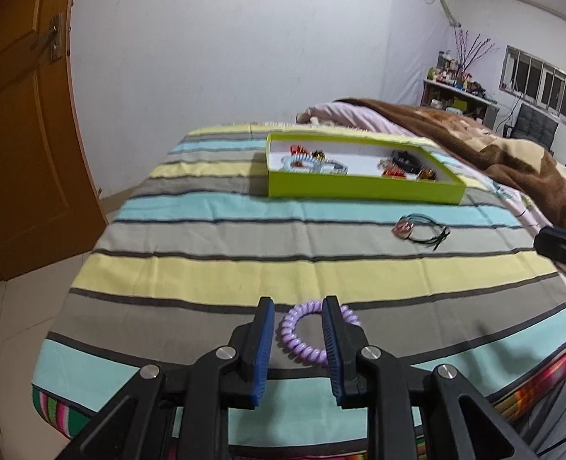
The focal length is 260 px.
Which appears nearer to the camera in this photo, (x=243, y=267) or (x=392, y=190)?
(x=243, y=267)

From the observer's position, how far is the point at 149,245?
221 millimetres

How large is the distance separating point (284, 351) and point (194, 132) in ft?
1.629

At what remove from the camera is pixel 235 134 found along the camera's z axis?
0.479 meters

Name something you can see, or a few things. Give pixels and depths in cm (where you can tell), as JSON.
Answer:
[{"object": "purple coil hair tie", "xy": [305, 330]}, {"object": "table", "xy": [258, 267], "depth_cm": 20.8}]

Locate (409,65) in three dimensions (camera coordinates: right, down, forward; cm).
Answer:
(109.9, -148.1, 170.7)

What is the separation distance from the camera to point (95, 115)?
89.3 cm

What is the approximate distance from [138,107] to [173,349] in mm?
1267

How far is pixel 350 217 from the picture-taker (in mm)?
267

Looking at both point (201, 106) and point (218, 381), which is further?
point (201, 106)

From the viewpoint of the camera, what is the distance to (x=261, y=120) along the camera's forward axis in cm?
140.4

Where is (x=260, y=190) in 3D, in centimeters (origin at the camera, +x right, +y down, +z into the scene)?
(-2.7, -4.8, 30.6)

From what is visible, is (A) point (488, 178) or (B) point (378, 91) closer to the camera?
(A) point (488, 178)

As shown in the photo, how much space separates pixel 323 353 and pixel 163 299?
0.406 ft

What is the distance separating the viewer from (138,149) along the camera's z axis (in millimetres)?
1116

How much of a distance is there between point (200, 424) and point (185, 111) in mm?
1367

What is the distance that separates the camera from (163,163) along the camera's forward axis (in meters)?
0.369

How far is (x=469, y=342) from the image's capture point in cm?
14.3
